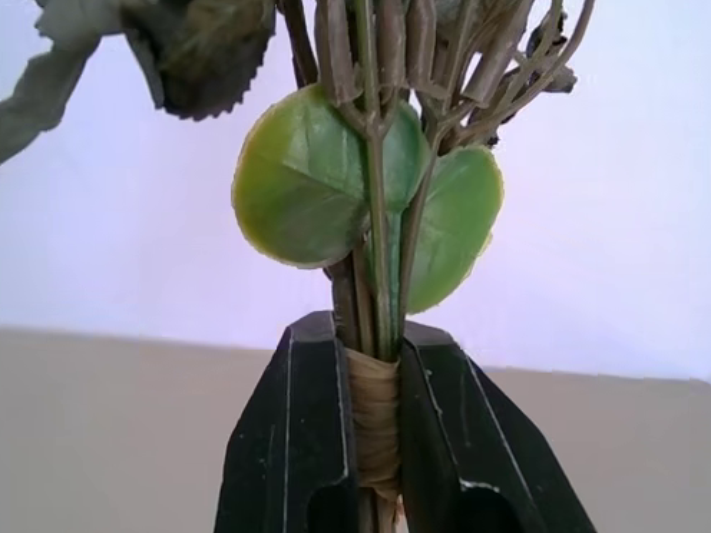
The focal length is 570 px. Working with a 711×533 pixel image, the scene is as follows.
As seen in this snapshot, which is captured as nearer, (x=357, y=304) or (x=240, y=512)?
(x=240, y=512)

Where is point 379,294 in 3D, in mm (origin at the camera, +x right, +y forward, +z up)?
(3, 87, -4)

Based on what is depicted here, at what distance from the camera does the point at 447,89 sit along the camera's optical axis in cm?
8.8

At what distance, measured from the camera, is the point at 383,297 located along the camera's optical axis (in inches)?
3.42

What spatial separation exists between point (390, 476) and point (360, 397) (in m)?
0.013

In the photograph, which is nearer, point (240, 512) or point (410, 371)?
point (240, 512)

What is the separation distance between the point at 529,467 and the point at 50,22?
0.090 meters

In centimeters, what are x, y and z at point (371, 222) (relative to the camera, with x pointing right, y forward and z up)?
(0.2, 8.5, 0.6)

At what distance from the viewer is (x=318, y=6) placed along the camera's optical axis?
0.260ft

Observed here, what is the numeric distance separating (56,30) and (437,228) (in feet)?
0.218

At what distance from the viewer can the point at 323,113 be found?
82 millimetres

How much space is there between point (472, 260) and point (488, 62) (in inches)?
1.28

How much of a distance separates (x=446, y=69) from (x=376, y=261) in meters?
0.031

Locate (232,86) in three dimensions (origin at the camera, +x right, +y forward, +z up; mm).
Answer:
(-19, 89, 28)

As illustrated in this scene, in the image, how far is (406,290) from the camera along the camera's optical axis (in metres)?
0.089

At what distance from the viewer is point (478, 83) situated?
3.53 inches

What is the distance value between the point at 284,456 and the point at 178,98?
0.055 m

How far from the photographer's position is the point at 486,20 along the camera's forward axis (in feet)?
0.294

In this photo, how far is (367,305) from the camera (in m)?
0.089

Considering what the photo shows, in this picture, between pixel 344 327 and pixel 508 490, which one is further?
pixel 344 327

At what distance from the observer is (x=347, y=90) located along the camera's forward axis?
0.080 m
